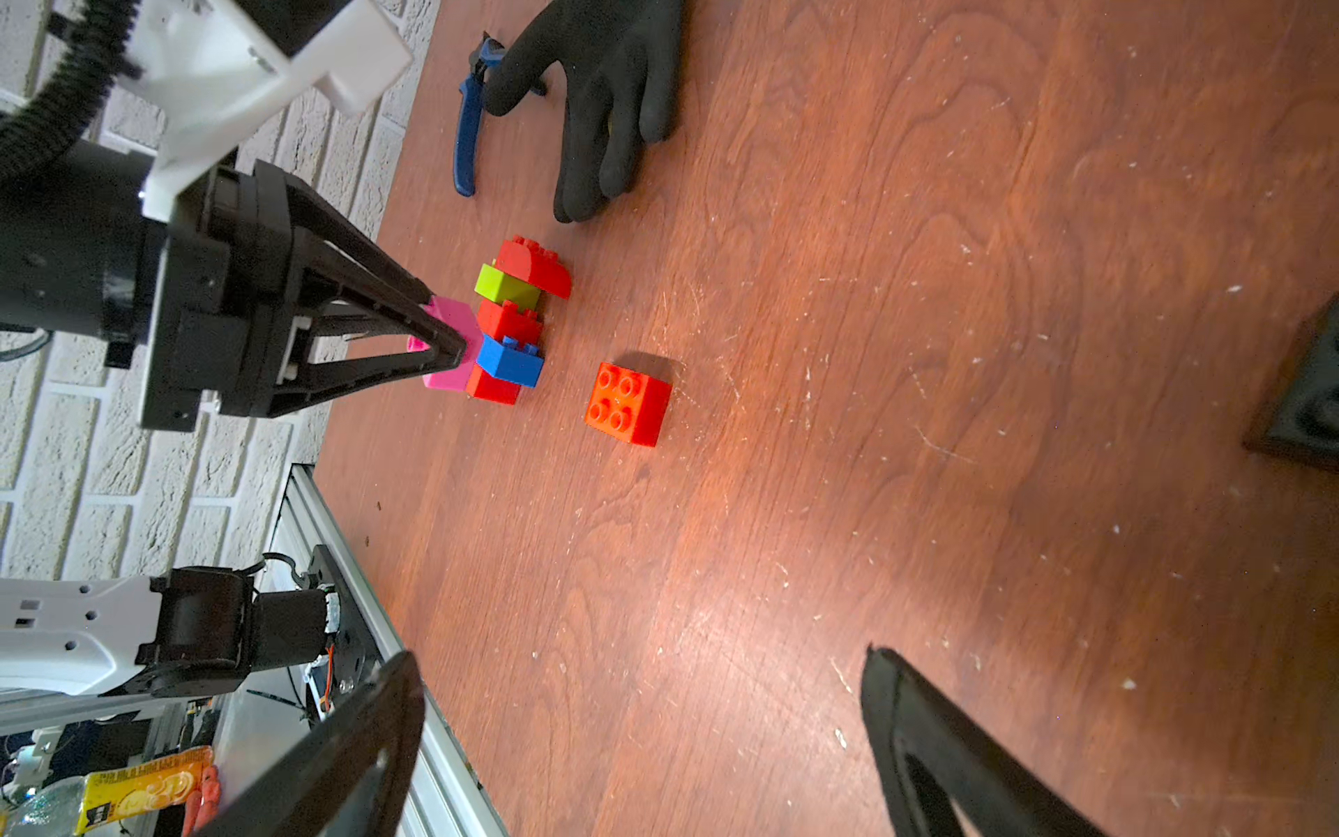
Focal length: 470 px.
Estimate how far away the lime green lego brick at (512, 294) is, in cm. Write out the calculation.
Actual span ≈ 4.2 cm
Edges: (479, 277), (536, 306)
Span in the image = √((536 - 479)² + (306 - 277)²) = 64 px
Depth = focal length × actual span / span in the image = 470 × 4.2 / 64 = 30.8 cm
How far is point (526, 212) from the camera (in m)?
0.35
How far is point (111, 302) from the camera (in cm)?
14.8
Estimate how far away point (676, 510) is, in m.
0.22
